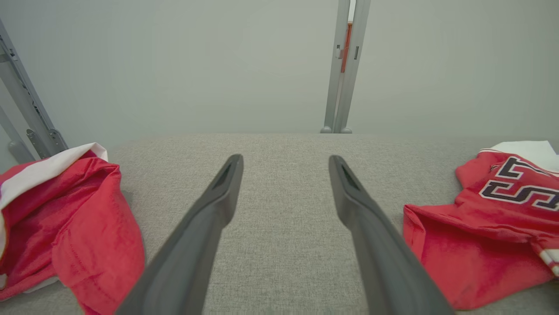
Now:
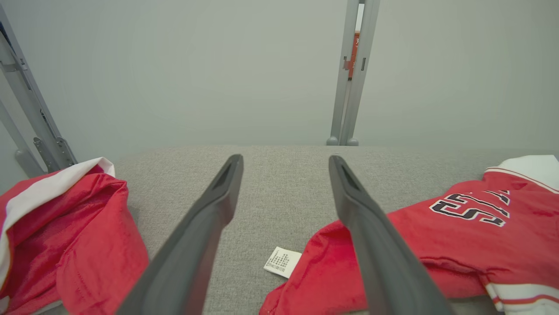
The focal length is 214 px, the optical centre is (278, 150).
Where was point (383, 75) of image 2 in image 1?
[376, 64]
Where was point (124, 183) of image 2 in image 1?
[116, 166]
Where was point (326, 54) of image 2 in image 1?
[319, 43]
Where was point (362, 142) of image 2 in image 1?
[355, 131]
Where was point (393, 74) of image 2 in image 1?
[386, 63]
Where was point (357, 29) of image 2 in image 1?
[350, 20]
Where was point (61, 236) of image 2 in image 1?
[55, 216]
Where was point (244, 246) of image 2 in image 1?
[235, 226]
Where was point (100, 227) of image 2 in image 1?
[93, 207]
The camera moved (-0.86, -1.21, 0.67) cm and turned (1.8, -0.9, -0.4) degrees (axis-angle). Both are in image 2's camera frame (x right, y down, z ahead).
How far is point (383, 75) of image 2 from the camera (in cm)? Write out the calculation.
Match in image 1: (376, 64)
Lens distortion: small
With the camera's turn undone = (376, 64) rotated by (-1.8, 0.9, 0.4) degrees = (379, 72)
Shift in x = 379 − 383 = -4 px, too small to triangulate
Estimated depth ≈ 63.4 cm
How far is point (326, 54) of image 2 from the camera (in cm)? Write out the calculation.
Match in image 1: (319, 43)
Lens distortion: small
With the camera's turn undone = (319, 43) rotated by (-1.8, 0.9, 0.4) degrees = (323, 51)
Shift in x = 323 − 326 = -3 px, too small to triangulate
Estimated depth ≈ 61.7 cm
